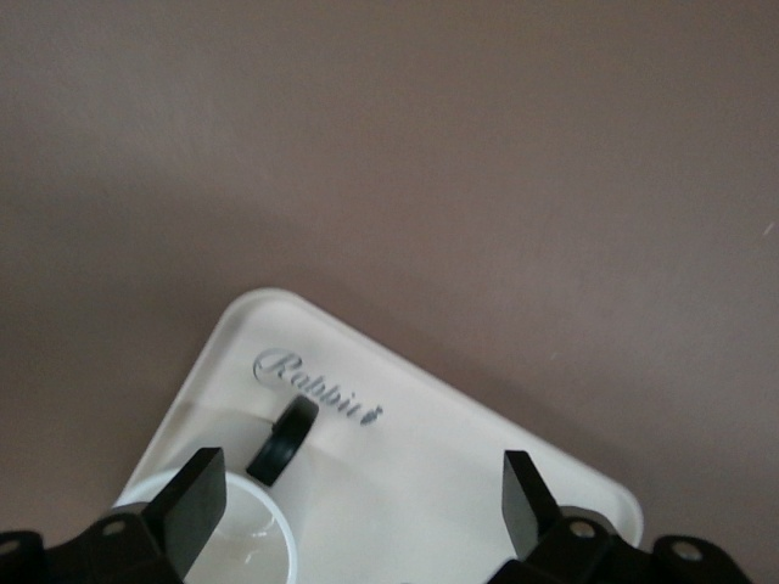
what depth is the white ceramic cup located at [231, 537] at
Measure in inches. Tell me briefly.
12.1 inches from the camera.
sideways + vertical offset from gripper axis to the white ceramic cup located at [231, 537]
Measure in inches. Tell me briefly.
Approximately 3.8 inches left and 4.2 inches down.
